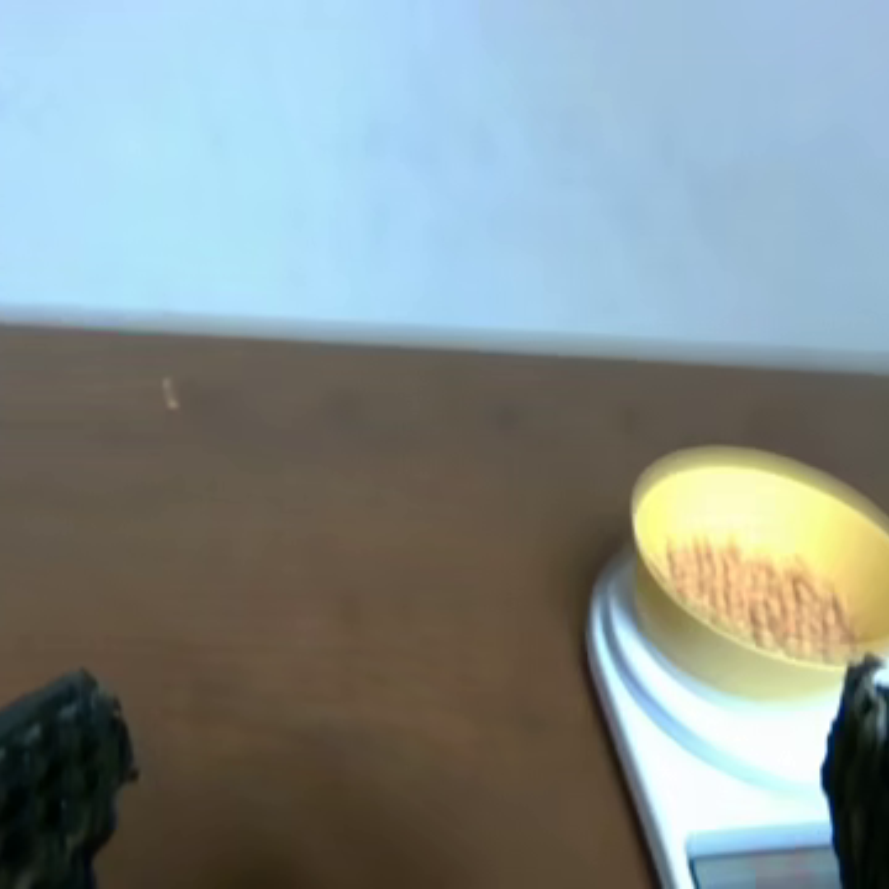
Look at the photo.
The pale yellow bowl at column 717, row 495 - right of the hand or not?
yep

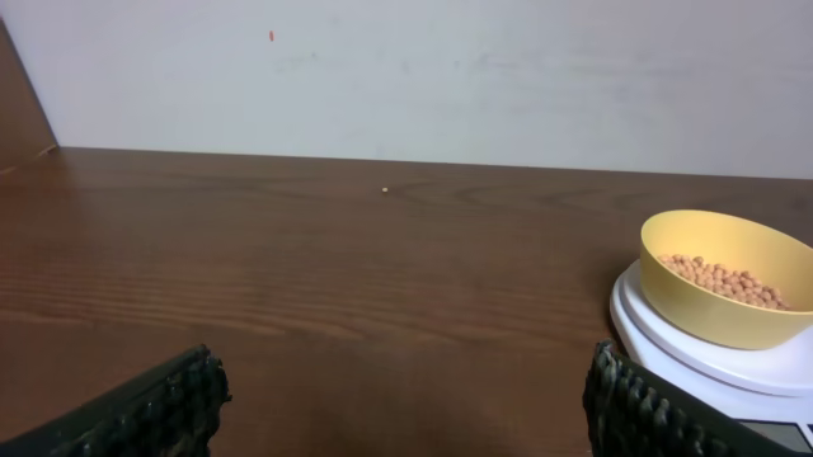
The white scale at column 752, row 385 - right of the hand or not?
yep

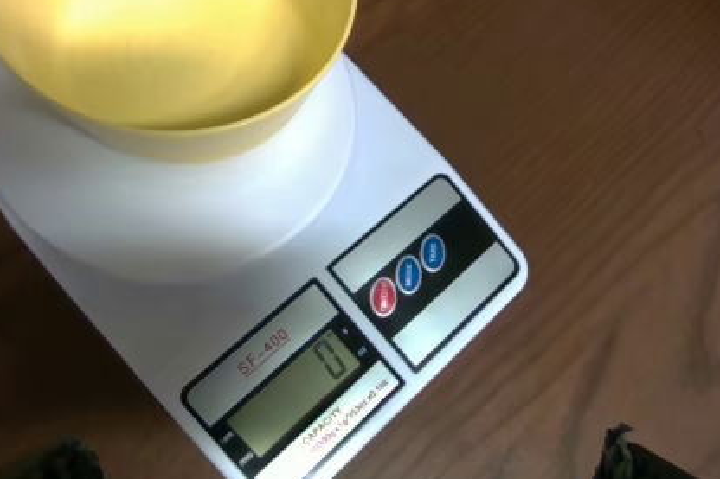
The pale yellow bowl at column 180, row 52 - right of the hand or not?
nope

